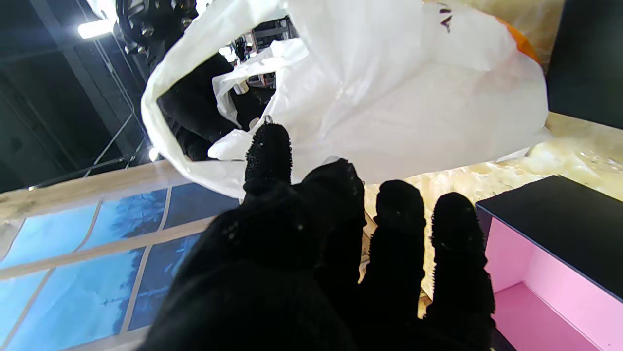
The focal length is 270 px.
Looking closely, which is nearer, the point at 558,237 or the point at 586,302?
the point at 558,237

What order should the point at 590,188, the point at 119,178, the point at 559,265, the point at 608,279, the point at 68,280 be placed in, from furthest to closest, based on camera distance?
the point at 119,178
the point at 68,280
the point at 559,265
the point at 590,188
the point at 608,279

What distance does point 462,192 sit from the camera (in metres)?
0.323

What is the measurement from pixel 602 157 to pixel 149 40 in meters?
0.344

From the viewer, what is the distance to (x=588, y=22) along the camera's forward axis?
14.7 centimetres

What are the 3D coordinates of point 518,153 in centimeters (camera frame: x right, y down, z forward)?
(18.4, -2.3, 23.1)

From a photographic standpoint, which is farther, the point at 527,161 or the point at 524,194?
the point at 527,161

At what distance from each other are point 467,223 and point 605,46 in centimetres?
14.0

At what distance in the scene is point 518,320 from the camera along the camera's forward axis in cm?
23.9

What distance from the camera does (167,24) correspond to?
21.2cm

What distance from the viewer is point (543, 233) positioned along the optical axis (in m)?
0.163

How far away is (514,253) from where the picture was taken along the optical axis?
0.773ft

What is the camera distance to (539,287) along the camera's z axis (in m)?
0.250

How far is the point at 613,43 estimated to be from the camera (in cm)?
13.9

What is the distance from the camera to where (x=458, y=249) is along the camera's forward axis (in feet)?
0.349

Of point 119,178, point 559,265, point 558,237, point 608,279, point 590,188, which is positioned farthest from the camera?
point 119,178

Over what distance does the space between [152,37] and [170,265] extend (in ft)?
1.906

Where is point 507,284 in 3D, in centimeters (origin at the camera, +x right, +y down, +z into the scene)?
(19.6, 10.3, 25.9)

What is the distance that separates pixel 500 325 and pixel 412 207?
0.711 feet

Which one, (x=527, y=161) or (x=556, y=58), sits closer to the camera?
(x=556, y=58)

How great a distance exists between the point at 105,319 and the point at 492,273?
2.259 ft

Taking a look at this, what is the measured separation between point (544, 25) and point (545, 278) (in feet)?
0.702

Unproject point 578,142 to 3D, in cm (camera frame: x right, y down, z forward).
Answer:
(19.4, -2.7, 18.8)
